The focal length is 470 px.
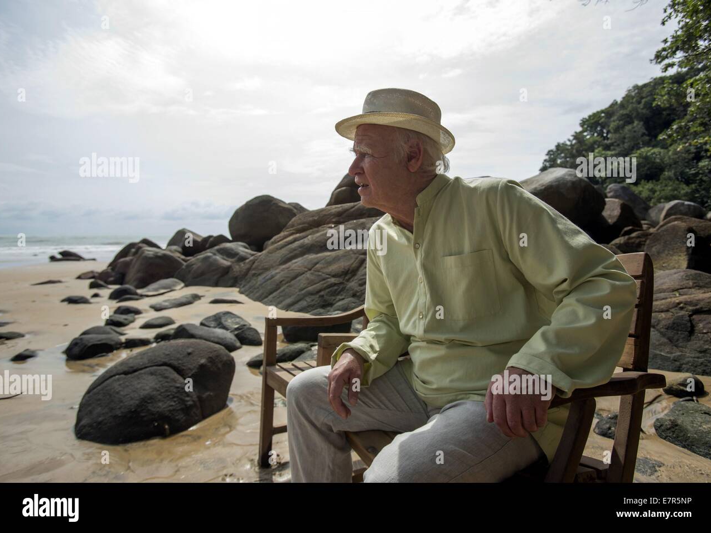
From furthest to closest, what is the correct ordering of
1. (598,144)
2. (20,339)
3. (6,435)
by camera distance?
(598,144) > (20,339) > (6,435)

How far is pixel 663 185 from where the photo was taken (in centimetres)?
2657

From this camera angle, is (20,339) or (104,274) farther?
(104,274)

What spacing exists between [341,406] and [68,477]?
2.09m

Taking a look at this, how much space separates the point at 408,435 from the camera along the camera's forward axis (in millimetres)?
1761

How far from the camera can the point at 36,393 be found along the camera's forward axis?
4466 millimetres

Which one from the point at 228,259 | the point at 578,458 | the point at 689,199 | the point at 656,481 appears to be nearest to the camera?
the point at 578,458

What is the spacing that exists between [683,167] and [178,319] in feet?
96.5

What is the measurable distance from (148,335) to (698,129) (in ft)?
40.3

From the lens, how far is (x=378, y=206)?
97.2 inches

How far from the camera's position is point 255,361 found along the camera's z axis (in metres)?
5.40

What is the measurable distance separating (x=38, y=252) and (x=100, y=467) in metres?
40.5

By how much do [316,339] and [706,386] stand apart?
14.3ft

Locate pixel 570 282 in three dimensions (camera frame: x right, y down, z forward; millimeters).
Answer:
(796, 60, 1725)

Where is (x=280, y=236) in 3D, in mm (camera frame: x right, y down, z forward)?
(-2054, -838, 12850)

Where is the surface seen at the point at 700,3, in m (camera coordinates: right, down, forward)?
(6.62, -5.04, 8.94)

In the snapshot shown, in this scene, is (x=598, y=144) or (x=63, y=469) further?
(x=598, y=144)

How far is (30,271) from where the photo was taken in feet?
66.8

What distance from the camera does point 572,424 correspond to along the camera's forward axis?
1582 millimetres

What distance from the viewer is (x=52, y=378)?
490 centimetres

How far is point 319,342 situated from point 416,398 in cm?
84

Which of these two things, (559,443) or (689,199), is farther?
(689,199)

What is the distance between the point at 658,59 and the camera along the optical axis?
37.0 ft
